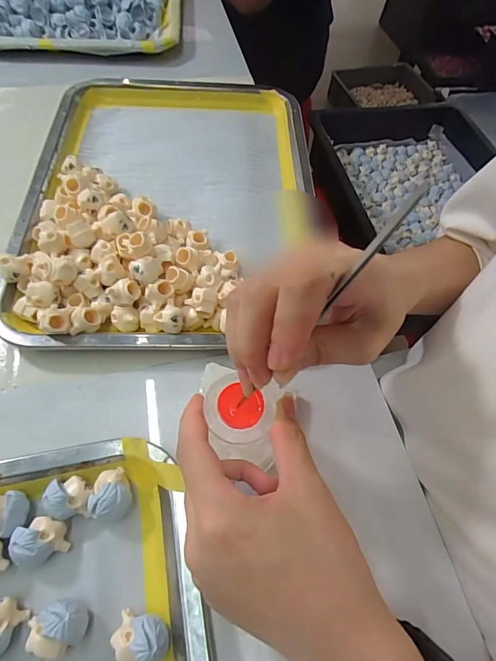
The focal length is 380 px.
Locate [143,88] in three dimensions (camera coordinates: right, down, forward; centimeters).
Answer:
(-12.7, -29.5, 46.3)

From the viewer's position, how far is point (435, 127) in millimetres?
730

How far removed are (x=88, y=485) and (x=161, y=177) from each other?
29.7cm

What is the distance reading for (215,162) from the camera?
398mm

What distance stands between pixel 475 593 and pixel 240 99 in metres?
0.506

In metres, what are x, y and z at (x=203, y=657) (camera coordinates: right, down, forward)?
(-0.023, 0.166, 0.190)

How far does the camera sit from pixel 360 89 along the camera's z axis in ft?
5.695

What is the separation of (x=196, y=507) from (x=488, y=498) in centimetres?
13.7

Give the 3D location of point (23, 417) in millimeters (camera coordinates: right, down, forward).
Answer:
(-157, 61, 263)

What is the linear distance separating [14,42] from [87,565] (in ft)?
2.077

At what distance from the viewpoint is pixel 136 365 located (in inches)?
11.37

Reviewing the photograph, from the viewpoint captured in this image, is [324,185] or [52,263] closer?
[52,263]

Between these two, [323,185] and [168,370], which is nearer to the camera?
[168,370]

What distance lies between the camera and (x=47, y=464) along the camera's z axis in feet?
0.762

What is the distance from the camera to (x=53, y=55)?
1.693 ft

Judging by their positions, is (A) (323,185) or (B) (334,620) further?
(A) (323,185)

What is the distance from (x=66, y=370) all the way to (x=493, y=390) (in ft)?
0.903

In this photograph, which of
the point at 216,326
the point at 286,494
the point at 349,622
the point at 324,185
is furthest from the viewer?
the point at 324,185

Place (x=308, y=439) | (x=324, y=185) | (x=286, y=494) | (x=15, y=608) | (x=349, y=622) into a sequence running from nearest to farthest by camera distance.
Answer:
(x=349, y=622) → (x=286, y=494) → (x=15, y=608) → (x=308, y=439) → (x=324, y=185)

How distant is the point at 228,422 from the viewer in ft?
0.660

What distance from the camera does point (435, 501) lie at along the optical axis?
0.230 metres

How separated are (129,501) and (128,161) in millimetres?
339

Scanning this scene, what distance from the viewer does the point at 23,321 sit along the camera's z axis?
292mm
